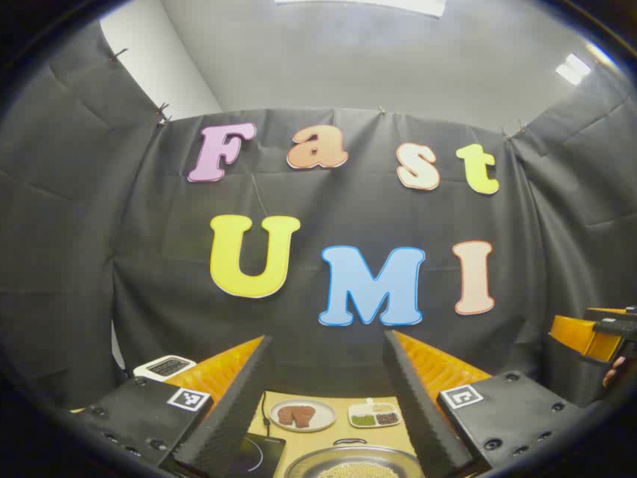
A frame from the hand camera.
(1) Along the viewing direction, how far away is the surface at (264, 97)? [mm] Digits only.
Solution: 2297
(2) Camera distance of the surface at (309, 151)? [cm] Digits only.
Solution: 95.8
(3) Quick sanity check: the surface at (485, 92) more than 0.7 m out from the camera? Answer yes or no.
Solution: yes
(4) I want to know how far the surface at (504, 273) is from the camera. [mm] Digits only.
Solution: 750
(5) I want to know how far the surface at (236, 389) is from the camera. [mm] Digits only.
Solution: 84
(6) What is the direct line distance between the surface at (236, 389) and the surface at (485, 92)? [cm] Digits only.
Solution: 294.1
